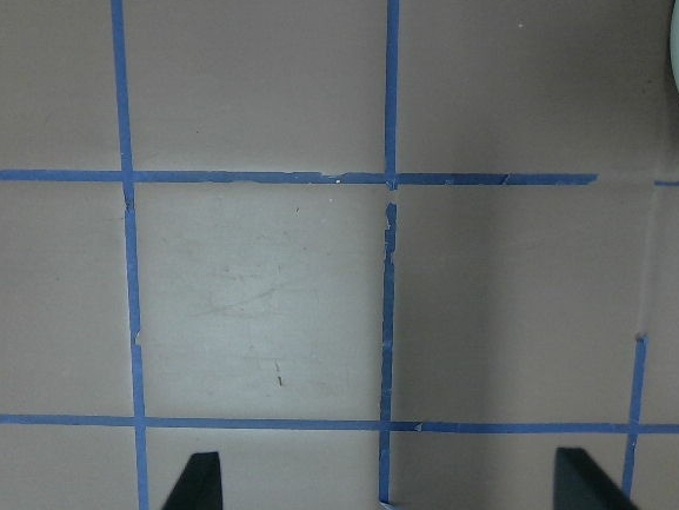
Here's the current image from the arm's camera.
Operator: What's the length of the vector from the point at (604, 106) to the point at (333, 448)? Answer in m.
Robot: 0.40
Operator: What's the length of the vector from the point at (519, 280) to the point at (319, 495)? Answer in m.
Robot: 0.29
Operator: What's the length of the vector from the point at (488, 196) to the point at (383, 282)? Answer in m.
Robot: 0.12
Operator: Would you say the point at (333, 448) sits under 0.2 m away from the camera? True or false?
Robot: false
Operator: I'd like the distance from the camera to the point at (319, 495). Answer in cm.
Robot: 54
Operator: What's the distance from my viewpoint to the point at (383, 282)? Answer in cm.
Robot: 51
